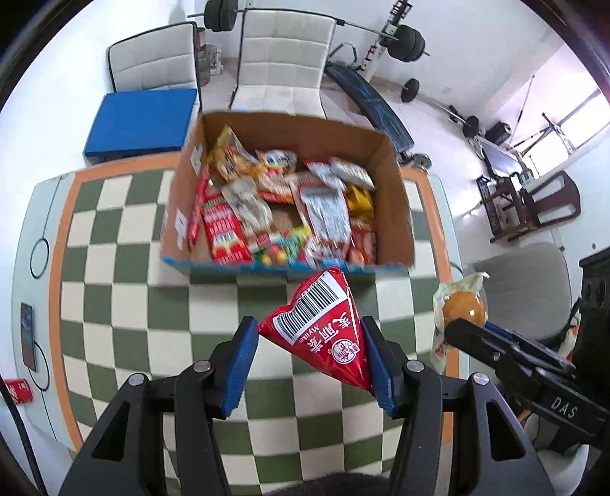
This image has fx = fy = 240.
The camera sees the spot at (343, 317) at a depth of 9.6 cm.
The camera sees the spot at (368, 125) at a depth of 156.0 cm.
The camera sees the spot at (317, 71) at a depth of 85.6 cm.
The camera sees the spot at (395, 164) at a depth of 36.0 cm.
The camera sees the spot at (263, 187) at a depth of 37.1 cm.
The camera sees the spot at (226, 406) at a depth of 6.2 cm.
